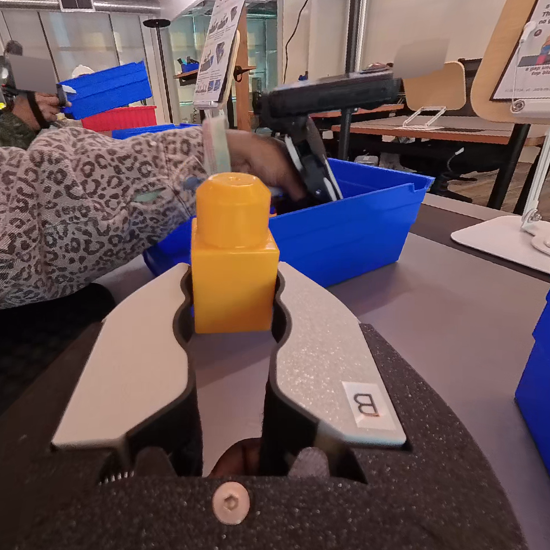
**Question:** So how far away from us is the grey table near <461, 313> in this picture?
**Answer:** 32.5 cm

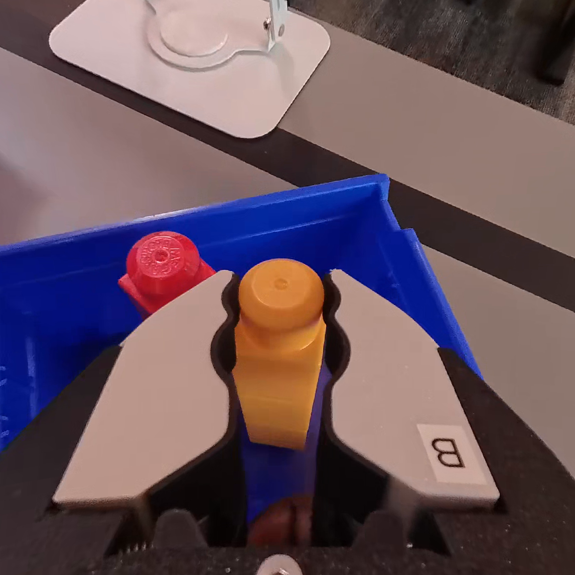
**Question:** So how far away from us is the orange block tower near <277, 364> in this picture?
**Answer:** 13.6 cm

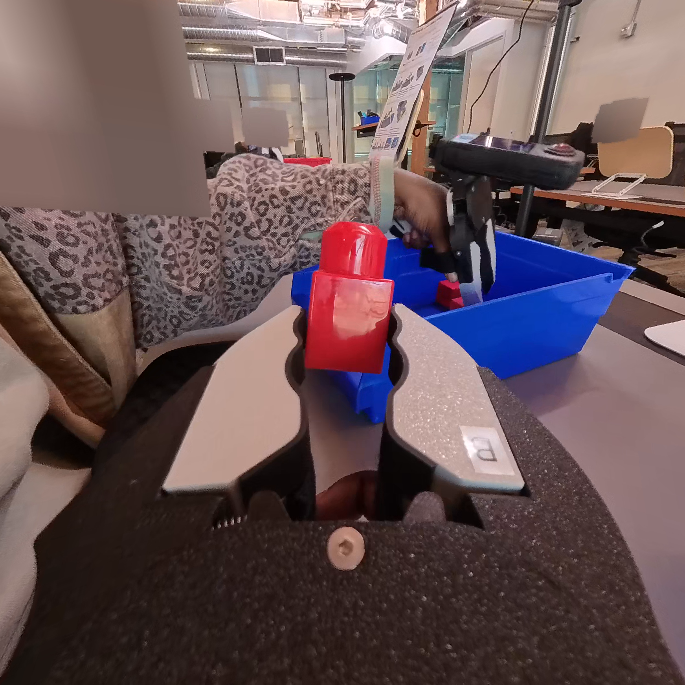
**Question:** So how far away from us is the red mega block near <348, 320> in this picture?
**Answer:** 12.0 cm

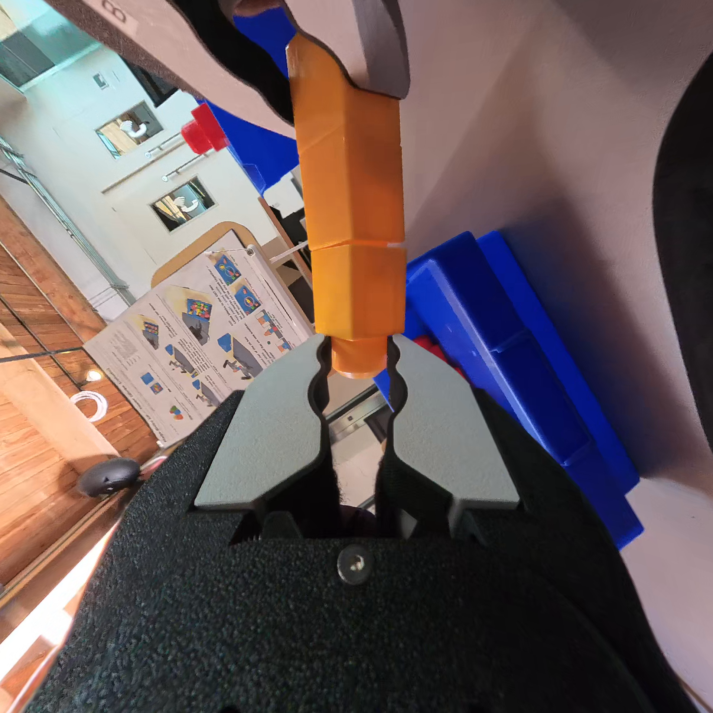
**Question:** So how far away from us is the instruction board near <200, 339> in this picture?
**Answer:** 59.5 cm

